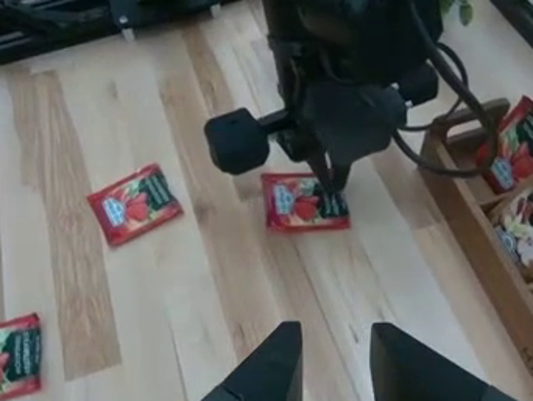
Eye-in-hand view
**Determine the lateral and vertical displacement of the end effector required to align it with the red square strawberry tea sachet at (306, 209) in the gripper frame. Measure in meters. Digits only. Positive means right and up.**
(0.004, -0.069)

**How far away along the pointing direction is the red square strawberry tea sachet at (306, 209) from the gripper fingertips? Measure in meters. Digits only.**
0.348

